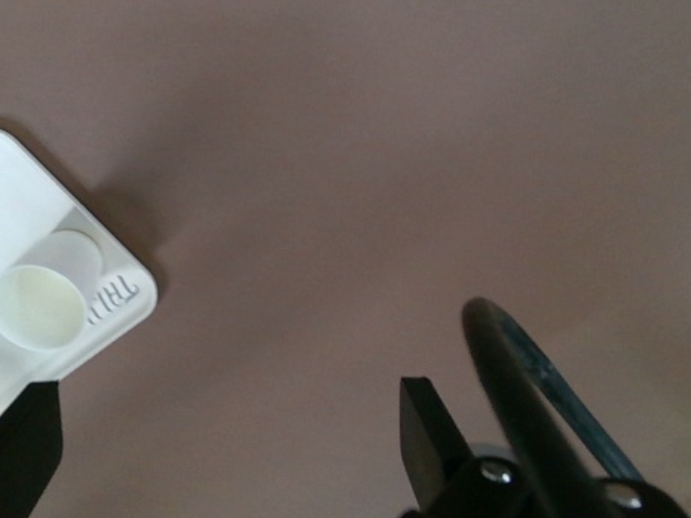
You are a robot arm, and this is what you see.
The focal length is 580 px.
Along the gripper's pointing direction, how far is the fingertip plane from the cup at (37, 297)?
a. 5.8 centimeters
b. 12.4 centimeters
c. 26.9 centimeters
c
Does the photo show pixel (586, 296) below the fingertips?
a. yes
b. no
b
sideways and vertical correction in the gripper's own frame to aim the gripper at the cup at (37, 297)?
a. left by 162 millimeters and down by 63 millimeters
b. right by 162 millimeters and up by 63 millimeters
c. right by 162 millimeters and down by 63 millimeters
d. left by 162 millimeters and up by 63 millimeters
a
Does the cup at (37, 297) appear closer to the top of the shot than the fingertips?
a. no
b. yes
b
